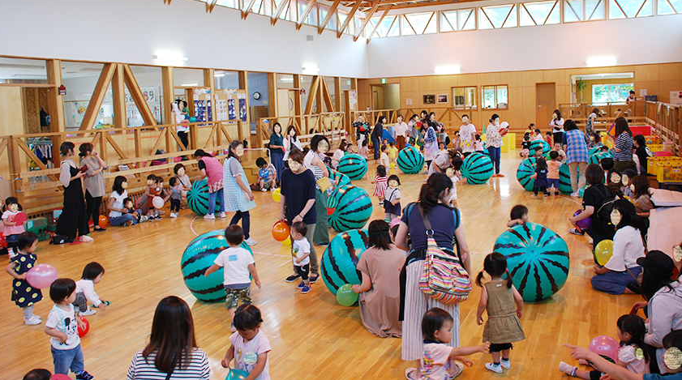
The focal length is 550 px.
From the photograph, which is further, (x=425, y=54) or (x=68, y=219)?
(x=425, y=54)

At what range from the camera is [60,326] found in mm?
4254

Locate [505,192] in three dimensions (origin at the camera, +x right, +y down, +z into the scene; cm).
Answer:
(383, 6, 1283)

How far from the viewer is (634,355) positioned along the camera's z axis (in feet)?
12.5

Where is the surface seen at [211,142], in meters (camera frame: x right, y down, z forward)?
(-3.69, -1.36, 15.75)

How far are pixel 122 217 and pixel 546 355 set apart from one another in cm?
865

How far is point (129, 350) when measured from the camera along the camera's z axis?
509 cm

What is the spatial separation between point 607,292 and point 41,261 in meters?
7.80

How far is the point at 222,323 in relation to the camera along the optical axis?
568 centimetres

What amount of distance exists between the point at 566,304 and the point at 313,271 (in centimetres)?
293

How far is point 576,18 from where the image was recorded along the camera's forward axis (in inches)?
948

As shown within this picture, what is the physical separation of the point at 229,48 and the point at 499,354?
49.6 ft

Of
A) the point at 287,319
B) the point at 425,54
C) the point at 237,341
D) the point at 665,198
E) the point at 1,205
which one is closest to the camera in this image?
the point at 237,341

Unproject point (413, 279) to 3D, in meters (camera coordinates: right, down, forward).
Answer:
(0.55, 0.67, 4.13)

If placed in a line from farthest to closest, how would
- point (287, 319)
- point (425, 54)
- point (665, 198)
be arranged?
point (425, 54) > point (665, 198) > point (287, 319)

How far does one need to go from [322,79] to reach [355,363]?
19.6 meters

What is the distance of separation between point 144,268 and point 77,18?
738 centimetres

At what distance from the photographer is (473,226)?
943 centimetres

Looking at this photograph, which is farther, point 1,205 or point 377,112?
point 377,112

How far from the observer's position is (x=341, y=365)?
4.64 metres

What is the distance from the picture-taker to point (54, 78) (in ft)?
38.8

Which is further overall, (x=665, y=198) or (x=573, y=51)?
(x=573, y=51)

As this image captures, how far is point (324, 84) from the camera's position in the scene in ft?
76.6
